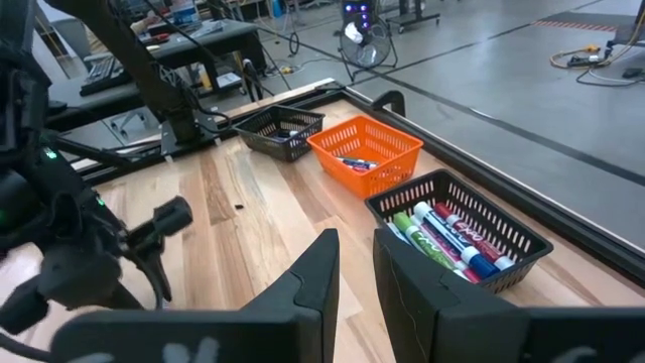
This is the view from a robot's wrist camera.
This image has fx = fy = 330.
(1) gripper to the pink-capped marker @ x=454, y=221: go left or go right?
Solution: right
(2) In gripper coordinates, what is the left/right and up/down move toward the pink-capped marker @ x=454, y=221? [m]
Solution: right: 0.138 meters and down: 0.115 meters
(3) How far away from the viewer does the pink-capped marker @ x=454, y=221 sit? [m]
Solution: about 0.371 meters
